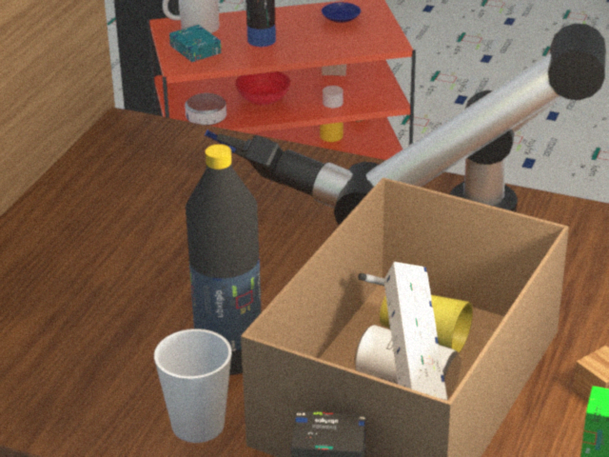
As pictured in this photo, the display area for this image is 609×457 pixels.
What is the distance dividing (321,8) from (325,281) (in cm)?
140.4

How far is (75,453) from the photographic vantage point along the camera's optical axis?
173.6 cm

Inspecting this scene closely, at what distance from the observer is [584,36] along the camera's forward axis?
77.17 inches

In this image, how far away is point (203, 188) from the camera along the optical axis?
67.87 inches

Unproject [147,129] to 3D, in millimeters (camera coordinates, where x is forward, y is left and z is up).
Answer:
(2373, 258, 164)

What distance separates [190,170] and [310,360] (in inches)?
28.25

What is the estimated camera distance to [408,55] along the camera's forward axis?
9.691 feet

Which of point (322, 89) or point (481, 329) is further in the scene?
point (322, 89)

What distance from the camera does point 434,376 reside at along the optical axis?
68.05 inches

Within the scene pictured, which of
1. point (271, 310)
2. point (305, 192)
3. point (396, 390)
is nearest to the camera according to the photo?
point (396, 390)

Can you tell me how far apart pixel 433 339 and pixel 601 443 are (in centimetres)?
31.3

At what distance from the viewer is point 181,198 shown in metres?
2.20

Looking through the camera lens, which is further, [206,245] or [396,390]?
[206,245]

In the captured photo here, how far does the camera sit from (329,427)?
1.59 m

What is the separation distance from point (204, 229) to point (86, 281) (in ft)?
1.17

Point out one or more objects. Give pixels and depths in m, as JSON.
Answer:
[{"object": "bottle", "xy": [224, 252], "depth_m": 1.743}, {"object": "block", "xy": [592, 373], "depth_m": 1.770}]

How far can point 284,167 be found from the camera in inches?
82.68

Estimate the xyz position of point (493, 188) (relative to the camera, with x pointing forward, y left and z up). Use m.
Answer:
(2.091, -0.275, 0.059)
